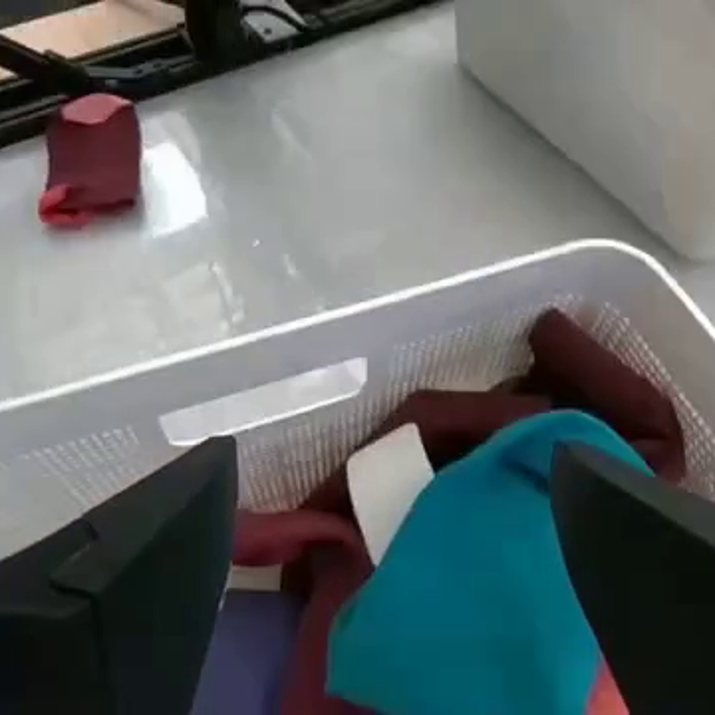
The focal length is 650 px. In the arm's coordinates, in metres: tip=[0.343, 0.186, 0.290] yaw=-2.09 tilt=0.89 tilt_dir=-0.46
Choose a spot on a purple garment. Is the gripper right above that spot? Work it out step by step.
Purple garment: pixel (257, 624)
Where the gripper would land: (397, 606)
Gap right in the image: about -0.067 m
Gap up in the image: about 0.007 m, after correcting for the viewing angle (in raw pixels, the point is below the landing spot)
Image right, in the arm's axes = (cos(yaw), sin(yaw)) = (cos(-2.09), sin(-2.09)) = (-0.496, -0.868)
Image up, in the arm's axes = (-sin(yaw), cos(yaw)) = (0.868, -0.496)
Move = gap right * image right + gap up * image up = -0.067 * (-0.496, -0.868) + 0.007 * (0.868, -0.496) = (0.039, 0.055) m
Target = tip + move = (0.343, 0.186) + (0.039, 0.055) = (0.382, 0.241) m
Length of the move = sqrt(0.039^2 + 0.055^2) = 0.067 m
Lined up (within 0.02 m)? 0.067 >= 0.02, so no
